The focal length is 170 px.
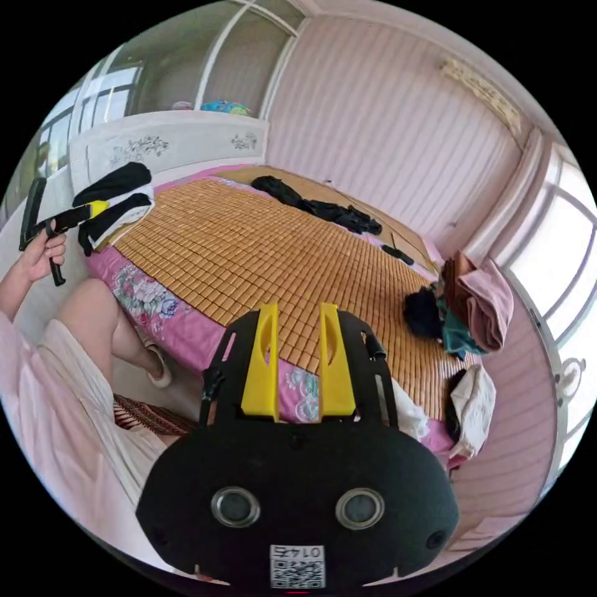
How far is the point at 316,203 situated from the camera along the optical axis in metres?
1.139

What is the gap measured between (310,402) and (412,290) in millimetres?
823

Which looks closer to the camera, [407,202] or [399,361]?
[399,361]

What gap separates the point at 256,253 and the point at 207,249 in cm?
19.2

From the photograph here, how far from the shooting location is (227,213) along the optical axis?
0.802 metres

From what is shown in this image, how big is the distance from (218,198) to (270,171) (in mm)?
1120

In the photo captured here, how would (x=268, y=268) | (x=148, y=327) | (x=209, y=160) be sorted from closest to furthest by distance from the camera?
(x=148, y=327)
(x=268, y=268)
(x=209, y=160)

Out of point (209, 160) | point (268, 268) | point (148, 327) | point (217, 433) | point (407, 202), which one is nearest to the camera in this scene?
point (217, 433)

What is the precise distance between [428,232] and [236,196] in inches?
84.62

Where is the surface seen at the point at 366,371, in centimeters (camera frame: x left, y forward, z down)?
(-3.0, 7.1, 3.0)

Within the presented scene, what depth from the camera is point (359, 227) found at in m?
1.112

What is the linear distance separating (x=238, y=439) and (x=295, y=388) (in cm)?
38.9

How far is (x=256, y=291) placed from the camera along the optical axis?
0.538m

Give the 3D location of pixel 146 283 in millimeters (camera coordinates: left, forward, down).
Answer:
(495, 437, -67)

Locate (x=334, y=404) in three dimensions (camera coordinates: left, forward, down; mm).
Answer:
(-13, 60, 38)

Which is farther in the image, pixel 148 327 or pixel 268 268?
pixel 268 268

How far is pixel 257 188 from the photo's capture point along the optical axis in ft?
3.777

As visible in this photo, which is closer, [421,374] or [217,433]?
[217,433]

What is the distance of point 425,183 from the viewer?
1.371m

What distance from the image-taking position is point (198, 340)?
0.400m

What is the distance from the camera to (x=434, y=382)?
1.647ft

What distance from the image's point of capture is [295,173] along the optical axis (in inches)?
71.29

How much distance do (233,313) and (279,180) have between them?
1.270 metres
